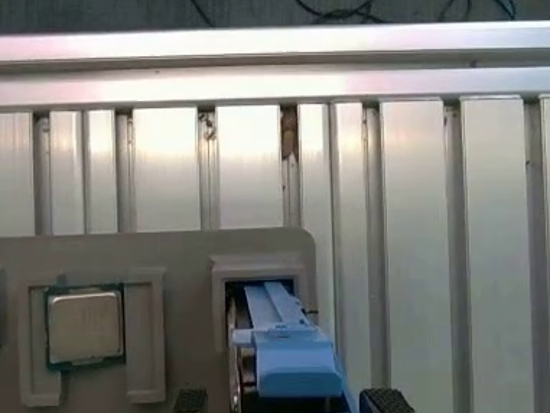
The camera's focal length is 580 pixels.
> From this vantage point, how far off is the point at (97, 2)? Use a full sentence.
Looking through the camera, the point at (97, 2) is about 1093 mm away.
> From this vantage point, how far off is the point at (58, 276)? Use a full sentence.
Looking through the camera, the point at (58, 276) is about 256 mm away.
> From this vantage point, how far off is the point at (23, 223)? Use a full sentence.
Looking through the camera, the point at (23, 223) is about 269 mm away.
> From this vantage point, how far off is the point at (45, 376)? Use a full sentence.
Looking through the camera, the point at (45, 376) is about 254 mm away.
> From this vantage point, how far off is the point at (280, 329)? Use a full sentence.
Looking through the camera, the point at (280, 329) is about 146 mm away.
